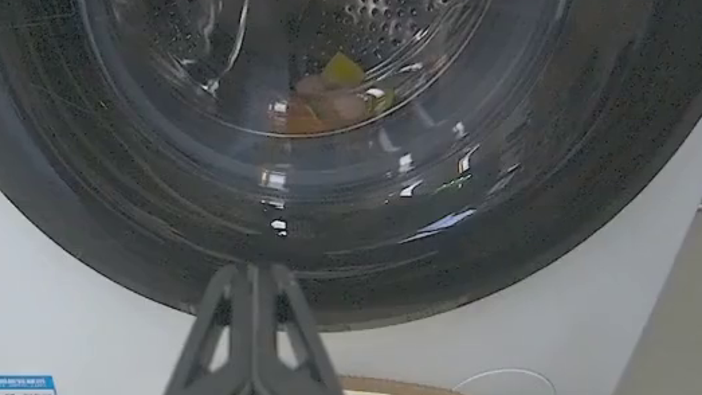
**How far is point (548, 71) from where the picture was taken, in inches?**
About 17.4 inches.

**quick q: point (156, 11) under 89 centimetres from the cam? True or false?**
True

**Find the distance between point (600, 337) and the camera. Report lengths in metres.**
0.612 metres or so.

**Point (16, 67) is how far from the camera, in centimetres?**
About 39.7 centimetres.

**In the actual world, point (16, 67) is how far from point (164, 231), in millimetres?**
Around 147 millimetres, point to point.

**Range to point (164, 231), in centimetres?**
It's roughly 46.3 centimetres from the lens.

